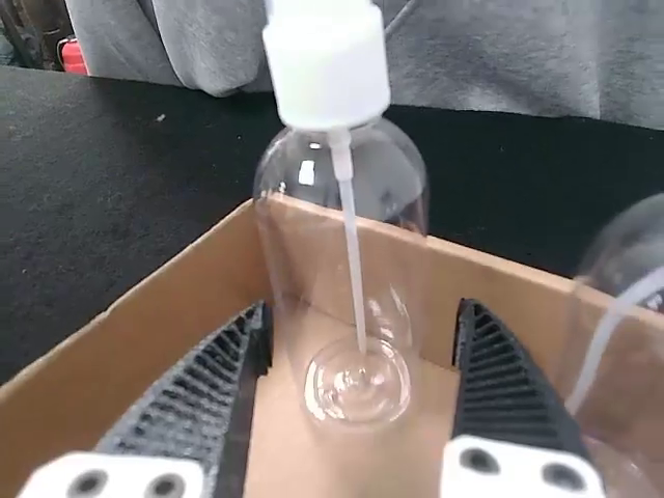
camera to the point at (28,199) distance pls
Around 27.7 cm.
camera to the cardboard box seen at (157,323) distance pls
Around 14.7 cm.
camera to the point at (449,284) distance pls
Around 13.9 cm.
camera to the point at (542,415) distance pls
Around 8.6 cm.
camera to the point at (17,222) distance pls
Around 26.0 cm.
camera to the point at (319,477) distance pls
Around 14.8 cm.
